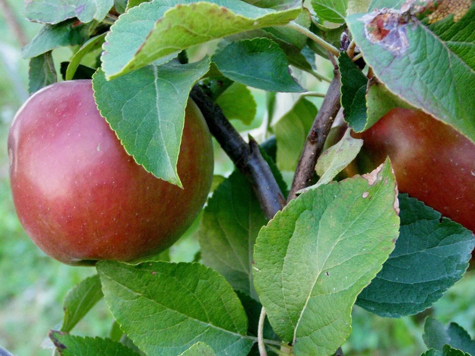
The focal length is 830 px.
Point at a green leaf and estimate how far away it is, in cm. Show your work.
Position in the image: (325, 258)
Edge pixels: (282, 338), (386, 161)
Apparent span = sqrt((386 - 282)^2 + (338 - 161)^2) = 205 px
True span ≈ 6.9 cm
Distance = focal length * true span / apparent span = 830 * 6.9 / 205 = 27.9 cm
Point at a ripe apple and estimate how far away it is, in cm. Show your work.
Position in the image: (99, 181)
Edge pixels: (7, 145), (195, 216)
Apparent span = sqrt((195 - 7)^2 + (216 - 145)^2) = 201 px
True span ≈ 7.5 cm
Distance = focal length * true span / apparent span = 830 * 7.5 / 201 = 31.0 cm
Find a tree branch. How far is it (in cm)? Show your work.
Position in the image: (241, 153)
Edge pixels: (193, 87), (280, 209)
Apparent span = sqrt((280 - 193)^2 + (209 - 87)^2) = 150 px
True span ≈ 6.1 cm
Distance = focal length * true span / apparent span = 830 * 6.1 / 150 = 33.8 cm
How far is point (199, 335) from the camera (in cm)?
30.2
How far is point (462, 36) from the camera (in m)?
0.269
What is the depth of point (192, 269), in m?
0.300
